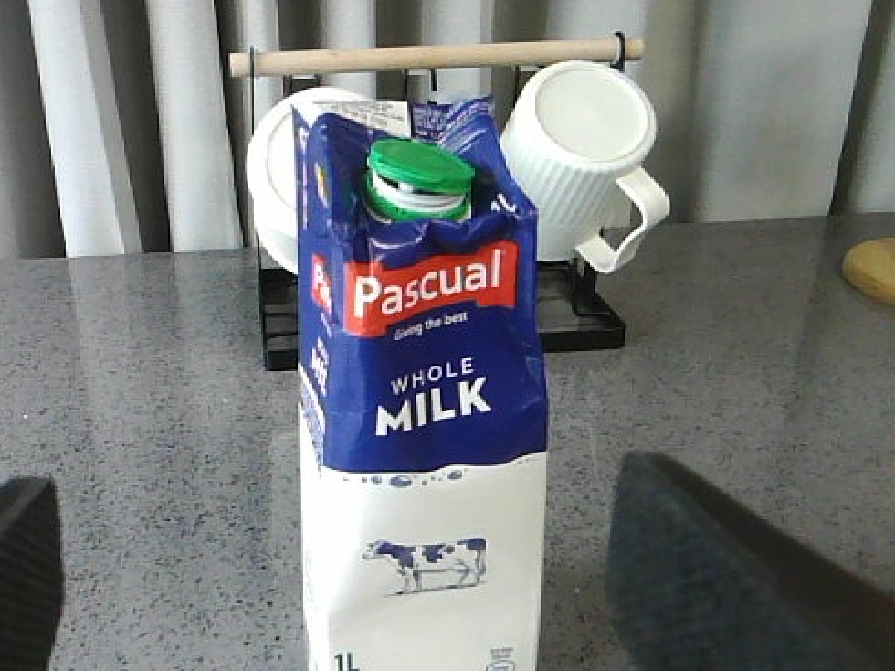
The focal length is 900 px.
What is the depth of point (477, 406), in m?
0.259
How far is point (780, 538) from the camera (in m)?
0.090
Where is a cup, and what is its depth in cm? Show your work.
Location: (579, 132)
Opposite edges: (555, 64), (622, 265)
Apparent span = sqrt((622 - 555)**2 + (265 - 64)**2) = 212 px
Real span ~ 12.0 cm
Depth = focal length * real span / apparent span = 900 * 12.0 / 212 = 50.9 cm
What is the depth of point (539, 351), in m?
0.259
